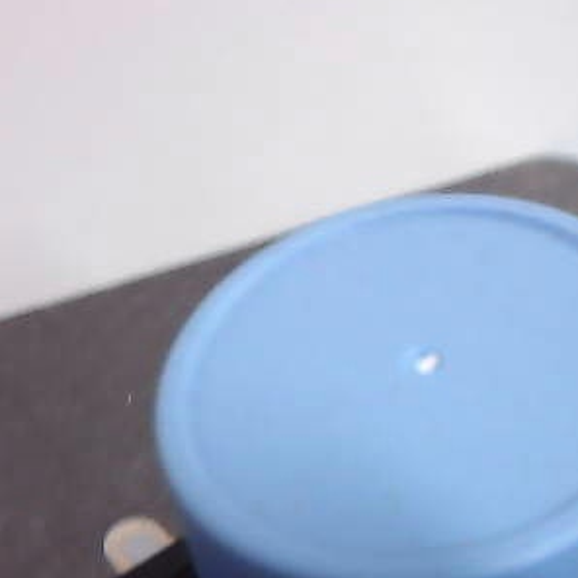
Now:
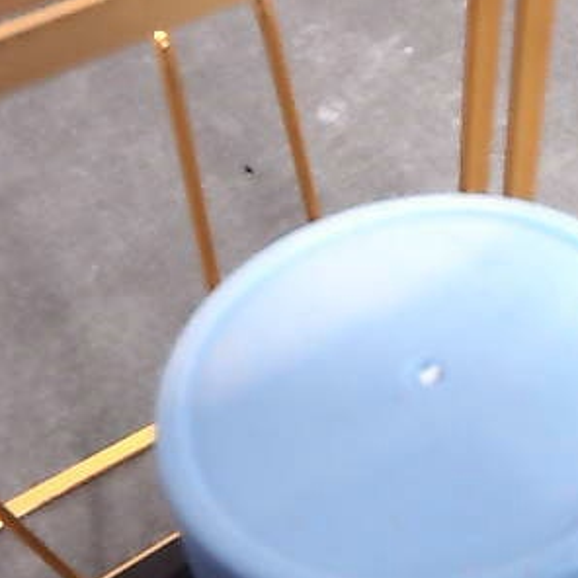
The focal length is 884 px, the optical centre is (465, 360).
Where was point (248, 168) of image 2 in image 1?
out of view
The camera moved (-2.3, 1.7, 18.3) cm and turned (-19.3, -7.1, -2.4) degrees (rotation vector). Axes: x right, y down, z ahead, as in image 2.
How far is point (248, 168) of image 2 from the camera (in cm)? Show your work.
Match in image 1: out of view, so can't triangulate
Estimated depth ≈ 31.8 cm
